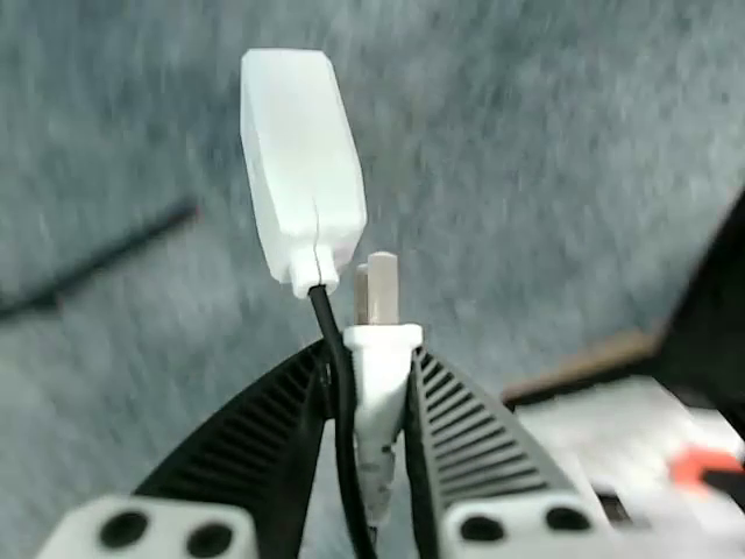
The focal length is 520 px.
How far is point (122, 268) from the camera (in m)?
0.175
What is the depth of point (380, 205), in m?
0.167
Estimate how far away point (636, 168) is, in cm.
16.3
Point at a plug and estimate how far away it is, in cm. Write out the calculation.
Position in the image: (304, 169)
Edges: (283, 49), (323, 285)
Span in pixels = sqrt((323 - 283)^2 + (285 - 49)^2) = 239 px
Actual span: about 5.9 cm
Distance from the camera = focal length * actual span / span in pixels = 520 * 5.9 / 239 = 12.8 cm
